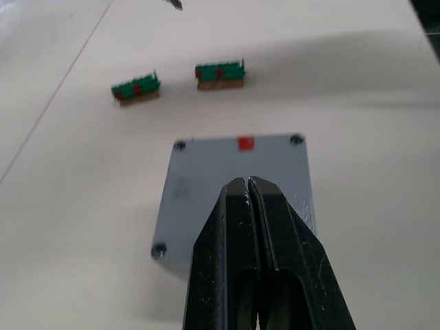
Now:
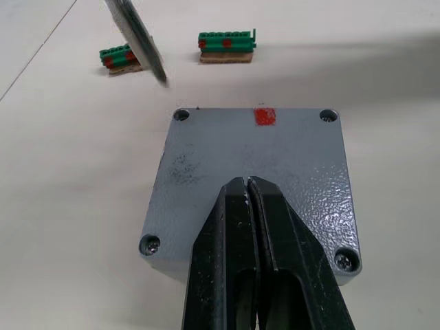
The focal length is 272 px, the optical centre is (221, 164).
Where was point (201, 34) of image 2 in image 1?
[197, 67]
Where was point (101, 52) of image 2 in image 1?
[112, 87]
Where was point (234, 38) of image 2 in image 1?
[225, 68]
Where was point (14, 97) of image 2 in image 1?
[42, 131]
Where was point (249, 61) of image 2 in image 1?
[240, 86]
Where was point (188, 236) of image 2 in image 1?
[182, 243]
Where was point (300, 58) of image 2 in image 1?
[284, 81]
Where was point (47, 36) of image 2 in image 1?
[66, 75]
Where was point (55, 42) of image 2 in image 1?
[73, 79]
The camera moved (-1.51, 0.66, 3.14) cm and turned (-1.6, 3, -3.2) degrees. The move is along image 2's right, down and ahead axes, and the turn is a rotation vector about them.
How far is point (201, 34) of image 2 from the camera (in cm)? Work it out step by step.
Match in image 1: (197, 67)
Lens distortion: small
With the camera's turn undone = (197, 67) rotated by (1.6, -3, 3.2) degrees = (188, 56)
Shift in y = 56 - 34 = 22 px
Pixels from centre = 56 - 164 = -108 px
Depth = (focal length * move down - pixels from centre * move ahead) / shift = (272 * 0.66 - (-108) * 3.14) / 22 = (179.52 - (-339.12)) / 22 = 518.64 / 22 = 23.6 cm
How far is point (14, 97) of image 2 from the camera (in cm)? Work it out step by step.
Match in image 1: (42, 131)
Lens distortion: too large to triangulate
Depth by eye ≈ 23.9 cm
